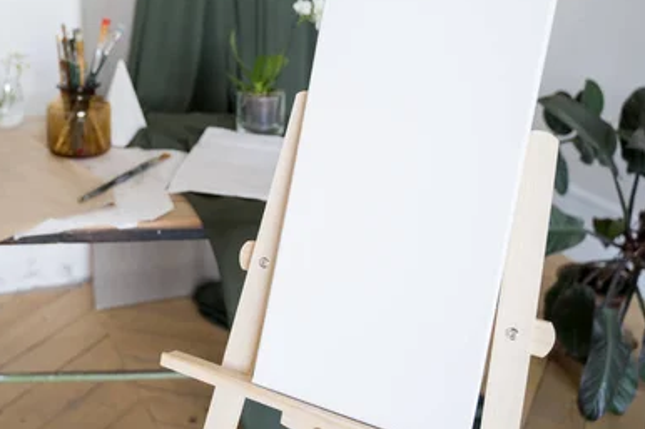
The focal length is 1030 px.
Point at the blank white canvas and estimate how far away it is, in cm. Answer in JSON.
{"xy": [405, 197], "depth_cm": 145.8}
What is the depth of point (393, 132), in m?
1.47
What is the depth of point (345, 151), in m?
1.49
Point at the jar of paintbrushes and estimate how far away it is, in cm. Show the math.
Location: (81, 95)
Edge pixels: (74, 156), (101, 22)
Span in pixels = √((101 - 74)² + (156 - 22)²) = 137 px
Real span ≈ 27.9 cm
Depth = focal length · real span / span in pixels = 1030 · 27.9 / 137 = 209.8 cm
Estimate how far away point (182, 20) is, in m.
2.52
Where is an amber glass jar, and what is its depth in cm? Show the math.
Location: (79, 124)
Edge pixels: (64, 89), (91, 156)
Span in pixels = √((91 - 64)² + (156 - 89)²) = 72 px
Real span ≈ 14.7 cm
Depth = focal length · real span / span in pixels = 1030 · 14.7 / 72 = 210.3 cm
